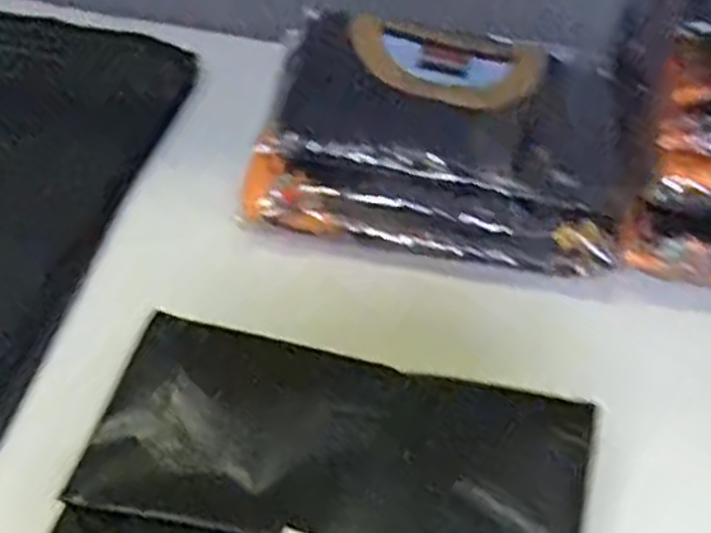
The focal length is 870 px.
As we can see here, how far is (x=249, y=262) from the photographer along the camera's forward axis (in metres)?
0.598

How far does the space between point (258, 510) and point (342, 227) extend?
217 millimetres

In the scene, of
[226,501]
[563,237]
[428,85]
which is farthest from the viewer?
[428,85]

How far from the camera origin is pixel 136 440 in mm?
489

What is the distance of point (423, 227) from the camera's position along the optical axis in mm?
603

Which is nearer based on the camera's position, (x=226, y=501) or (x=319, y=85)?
(x=226, y=501)

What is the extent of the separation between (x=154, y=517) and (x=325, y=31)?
14.28 inches

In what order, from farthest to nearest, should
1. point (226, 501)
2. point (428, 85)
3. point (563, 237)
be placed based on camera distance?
point (428, 85), point (563, 237), point (226, 501)

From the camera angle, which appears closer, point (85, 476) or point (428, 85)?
point (85, 476)

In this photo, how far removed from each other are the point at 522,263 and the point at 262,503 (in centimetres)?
25.2

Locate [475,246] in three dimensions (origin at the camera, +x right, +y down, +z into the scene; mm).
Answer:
(84, -14, 604)

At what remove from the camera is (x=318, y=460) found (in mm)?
483

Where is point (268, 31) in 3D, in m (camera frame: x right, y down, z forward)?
(-0.086, -0.234, 0.867)

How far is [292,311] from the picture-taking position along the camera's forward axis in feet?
1.984

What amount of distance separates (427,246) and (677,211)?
0.166m

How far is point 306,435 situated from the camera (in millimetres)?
489

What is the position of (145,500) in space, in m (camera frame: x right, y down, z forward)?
(-0.113, 0.127, 0.469)

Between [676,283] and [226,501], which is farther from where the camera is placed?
[676,283]

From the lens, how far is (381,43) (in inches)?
25.50

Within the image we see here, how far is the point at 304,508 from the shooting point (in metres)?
0.464

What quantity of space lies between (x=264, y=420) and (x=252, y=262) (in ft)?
0.460

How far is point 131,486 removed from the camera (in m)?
0.474

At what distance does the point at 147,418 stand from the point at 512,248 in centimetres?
26.9
